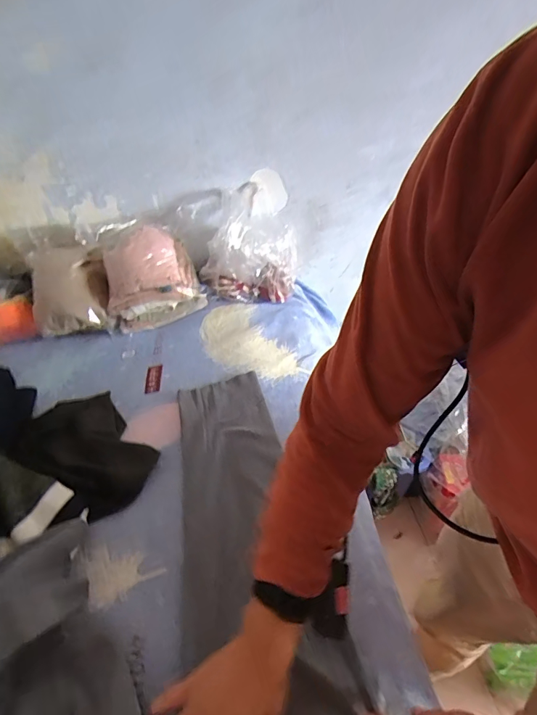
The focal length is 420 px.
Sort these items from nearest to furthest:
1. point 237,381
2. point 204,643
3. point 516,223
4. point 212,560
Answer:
point 516,223, point 204,643, point 212,560, point 237,381

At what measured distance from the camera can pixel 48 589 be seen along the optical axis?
1.538 ft

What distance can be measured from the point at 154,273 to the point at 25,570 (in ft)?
1.811

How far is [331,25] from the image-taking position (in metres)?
0.767

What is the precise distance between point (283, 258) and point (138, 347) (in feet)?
1.181

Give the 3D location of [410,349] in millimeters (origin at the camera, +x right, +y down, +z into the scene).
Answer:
(101, -6, 294)

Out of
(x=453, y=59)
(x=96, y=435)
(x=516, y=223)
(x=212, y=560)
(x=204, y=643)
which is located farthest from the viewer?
(x=453, y=59)

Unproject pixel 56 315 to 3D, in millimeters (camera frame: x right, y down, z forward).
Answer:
(-439, -88, 859)

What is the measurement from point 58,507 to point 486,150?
0.625 metres

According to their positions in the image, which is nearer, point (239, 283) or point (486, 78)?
point (486, 78)

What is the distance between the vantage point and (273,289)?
0.921m

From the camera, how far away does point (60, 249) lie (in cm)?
89.4

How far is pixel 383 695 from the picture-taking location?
459 mm

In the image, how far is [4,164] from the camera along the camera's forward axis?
2.796ft

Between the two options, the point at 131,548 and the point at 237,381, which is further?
the point at 237,381

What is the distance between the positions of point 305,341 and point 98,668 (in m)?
0.620

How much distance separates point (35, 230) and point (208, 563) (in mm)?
754

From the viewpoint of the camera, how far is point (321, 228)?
3.343ft

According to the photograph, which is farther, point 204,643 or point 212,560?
point 212,560

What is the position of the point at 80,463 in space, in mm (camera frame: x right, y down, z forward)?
(-286, 161, 632)

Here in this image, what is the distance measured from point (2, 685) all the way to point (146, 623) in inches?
5.94

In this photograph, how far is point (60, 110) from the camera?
728 millimetres

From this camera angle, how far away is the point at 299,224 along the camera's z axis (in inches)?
39.19
